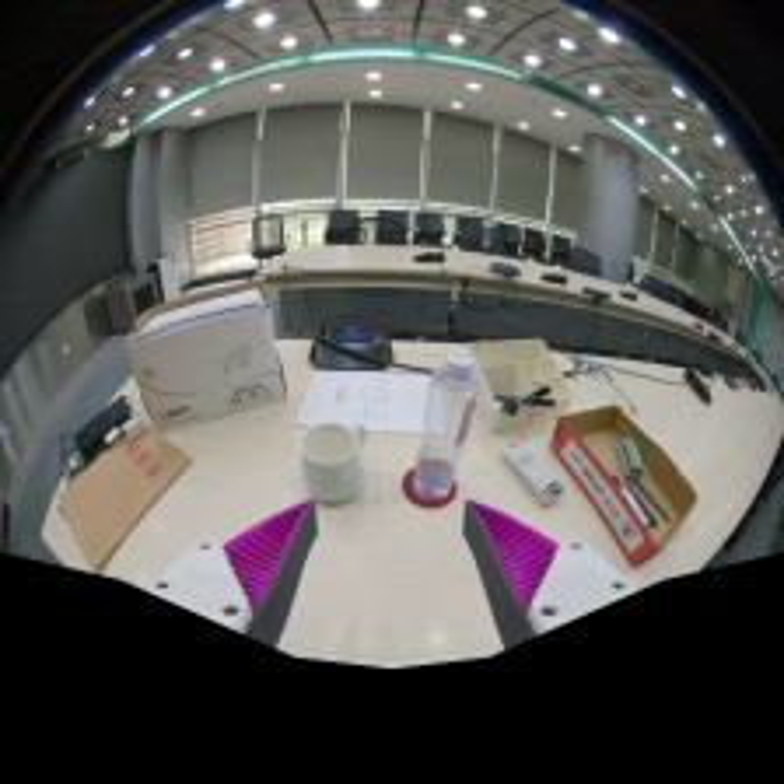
| the short white cup at column 337, row 463 grip opening | 7.6 cm |
| the open cardboard box at column 624, row 481 camera range | 47.4 cm |
| object length the short white cup at column 337, row 463 | 11.5 cm |
| the large white box at column 208, row 358 z-depth | 50.1 cm |
| farthest of the conference microphone at column 351, row 348 and the short white cup at column 337, row 463 | the conference microphone |
